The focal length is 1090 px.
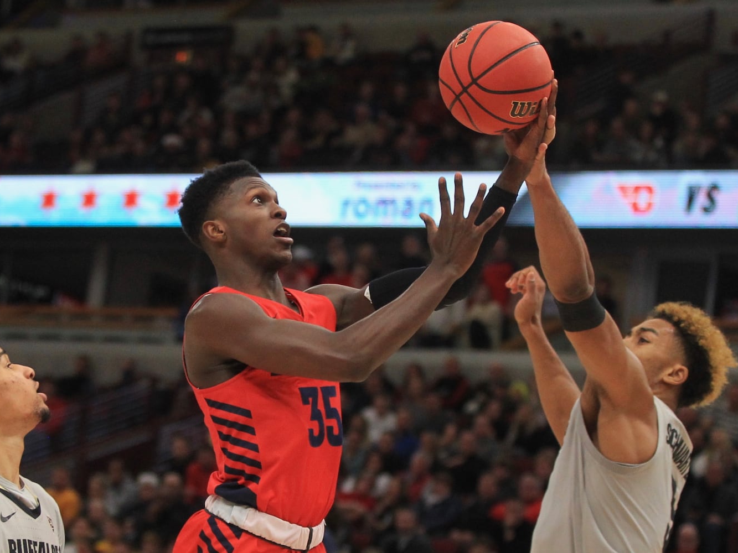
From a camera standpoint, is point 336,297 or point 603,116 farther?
point 603,116

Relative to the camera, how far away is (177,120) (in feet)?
60.2

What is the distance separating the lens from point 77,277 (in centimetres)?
1968

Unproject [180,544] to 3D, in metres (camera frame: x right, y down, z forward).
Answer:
(-0.59, 0.85, 3.41)

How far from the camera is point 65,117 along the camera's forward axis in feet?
69.2

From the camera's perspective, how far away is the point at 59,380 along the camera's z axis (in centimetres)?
1646

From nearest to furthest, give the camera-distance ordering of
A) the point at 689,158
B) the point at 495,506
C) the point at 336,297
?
the point at 336,297 → the point at 495,506 → the point at 689,158

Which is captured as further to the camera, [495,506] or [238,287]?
[495,506]

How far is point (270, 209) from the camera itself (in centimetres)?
362

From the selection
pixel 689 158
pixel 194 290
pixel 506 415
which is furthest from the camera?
pixel 194 290

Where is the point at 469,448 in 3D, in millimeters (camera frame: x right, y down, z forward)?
(983, 1694, 10705)

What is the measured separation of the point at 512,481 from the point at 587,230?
16.9 ft

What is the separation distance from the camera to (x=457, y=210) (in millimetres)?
3230

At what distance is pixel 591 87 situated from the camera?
16.4m

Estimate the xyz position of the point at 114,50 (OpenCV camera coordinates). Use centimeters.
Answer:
(-505, -450, 2141)

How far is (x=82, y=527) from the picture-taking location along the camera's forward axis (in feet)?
34.7

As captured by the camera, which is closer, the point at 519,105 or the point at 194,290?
the point at 519,105

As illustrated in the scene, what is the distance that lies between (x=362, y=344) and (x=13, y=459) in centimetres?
132

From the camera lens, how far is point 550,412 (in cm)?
458

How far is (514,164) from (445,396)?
9194 millimetres

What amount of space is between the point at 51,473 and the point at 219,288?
12.0 meters

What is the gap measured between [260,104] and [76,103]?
461 centimetres

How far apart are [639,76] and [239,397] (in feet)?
48.1
